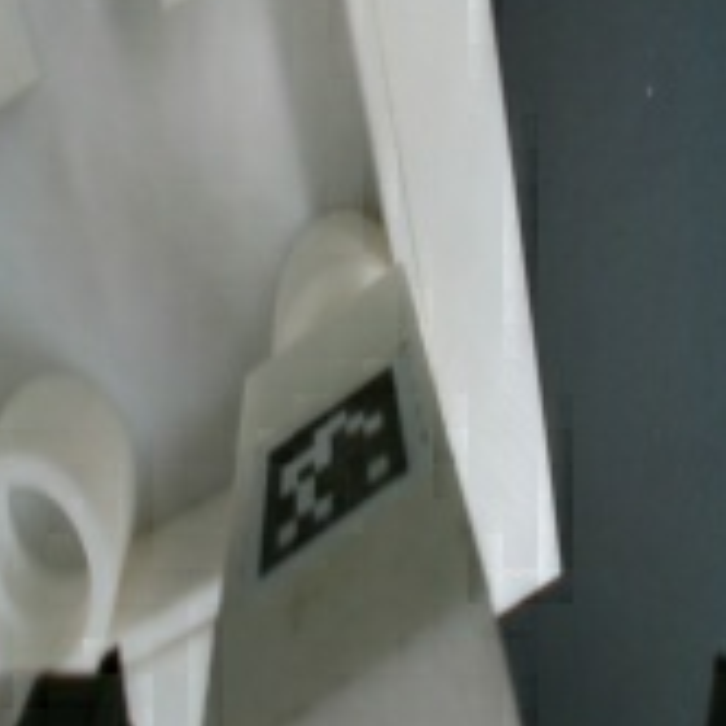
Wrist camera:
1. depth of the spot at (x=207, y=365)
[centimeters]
16.6 centimeters
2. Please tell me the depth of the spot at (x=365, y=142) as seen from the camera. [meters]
0.160 meters
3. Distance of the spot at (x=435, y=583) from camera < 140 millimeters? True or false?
True
